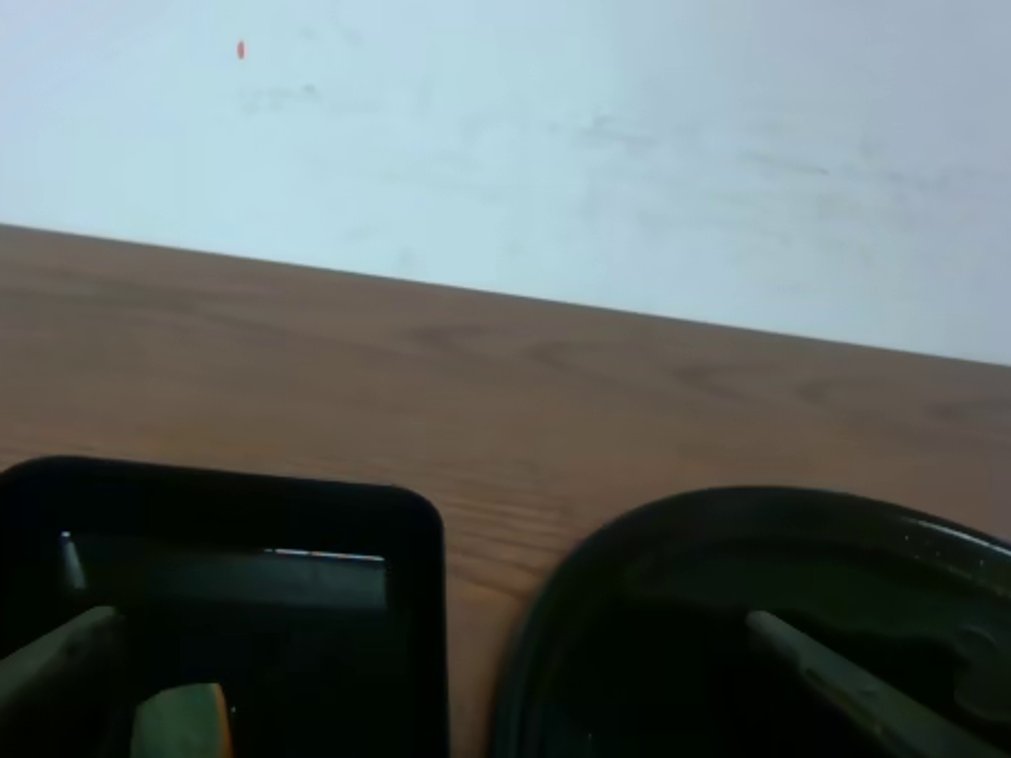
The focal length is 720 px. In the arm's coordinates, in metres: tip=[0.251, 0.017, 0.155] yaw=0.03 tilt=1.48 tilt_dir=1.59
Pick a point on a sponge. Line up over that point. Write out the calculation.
Sponge: at (187, 734)
Where the gripper would land: below the picture
Gap right in the picture ≈ -0.059 m
Gap up in the picture ≈ 0.072 m
Picture right, in the arm's axes = (cos(yaw), sin(yaw)) = (cos(0.03), sin(0.03)) = (1.000, 0.030)
Picture up, in the arm's axes = (-sin(yaw), cos(yaw)) = (-0.030, 1.000)
Move = gap right * picture right + gap up * picture up = -0.059 * (1.000, 0.030) + 0.072 * (-0.030, 1.000) = (-0.061, 0.070) m
New position = tip + move = (0.251, 0.017) + (-0.061, 0.070) = (0.190, 0.087) m
Length of the move = sqrt((-0.061)^2 + 0.070^2) = 0.093 m
Already lined up (within 0.02 m)? 0.093 >= 0.02, so no
